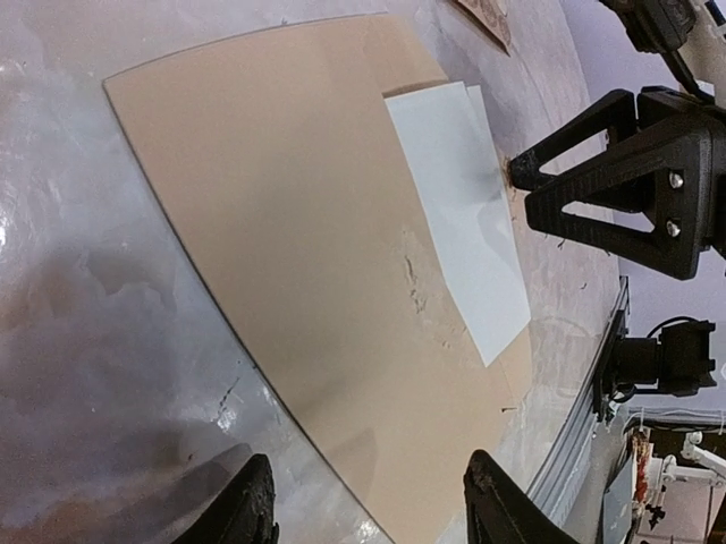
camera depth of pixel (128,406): 8.0 centimeters
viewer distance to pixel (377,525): 13.7 centimeters
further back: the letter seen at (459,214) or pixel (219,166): The letter seen at (459,214)
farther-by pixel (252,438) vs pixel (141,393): 2.1 centimeters
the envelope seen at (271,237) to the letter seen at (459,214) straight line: 10.3 centimeters
